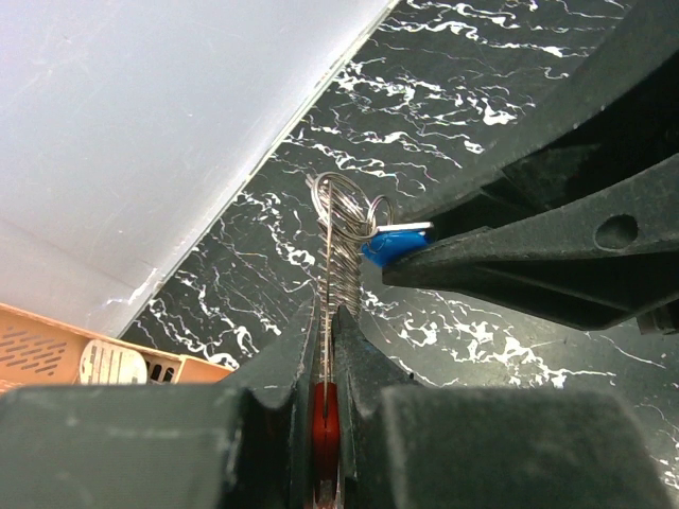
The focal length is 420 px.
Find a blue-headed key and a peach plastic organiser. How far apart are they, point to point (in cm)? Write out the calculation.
Blue-headed key: at (395, 241), depth ~ 14.2 cm
Peach plastic organiser: at (40, 349), depth ~ 56.0 cm
Offset in the image plane ~ 43.8 cm
Depth offset = 56.0 - 14.2 = 41.8 cm
Straight-line distance = sqrt(offset in the image plane**2 + depth offset**2) = sqrt(43.8**2 + 41.8**2) = 60.5 cm
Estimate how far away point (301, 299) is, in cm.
53.5
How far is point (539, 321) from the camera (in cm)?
41.5
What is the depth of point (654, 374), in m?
0.361
